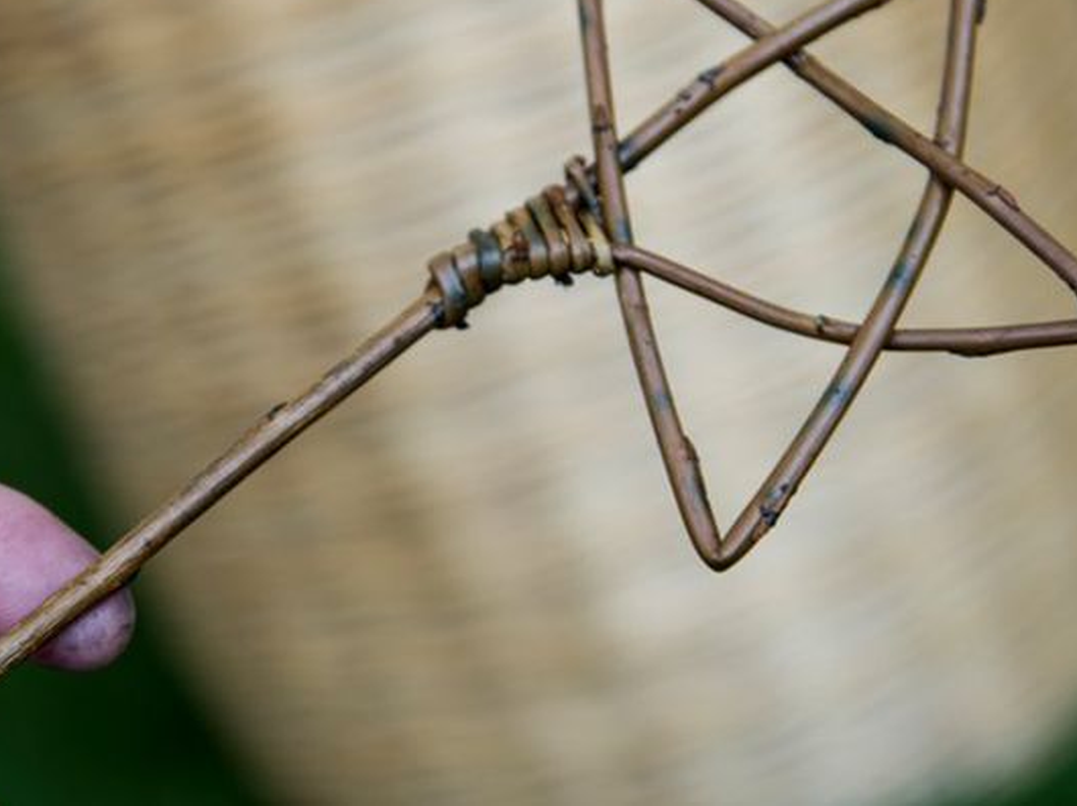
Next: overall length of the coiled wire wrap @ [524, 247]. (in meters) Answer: 0.027 meters
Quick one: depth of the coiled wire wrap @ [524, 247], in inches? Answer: 16.3 inches
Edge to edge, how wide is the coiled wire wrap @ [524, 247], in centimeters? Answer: 1.1 centimeters
